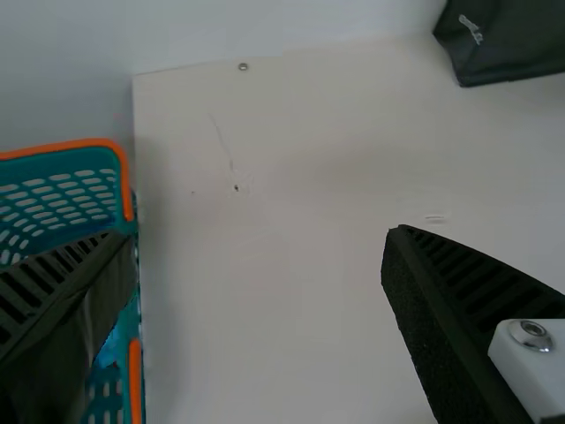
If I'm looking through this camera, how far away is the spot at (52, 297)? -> about 80 mm
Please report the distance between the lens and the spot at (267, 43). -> about 528 mm
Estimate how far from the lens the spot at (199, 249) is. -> about 415 mm
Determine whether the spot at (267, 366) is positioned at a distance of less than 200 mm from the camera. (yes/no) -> no
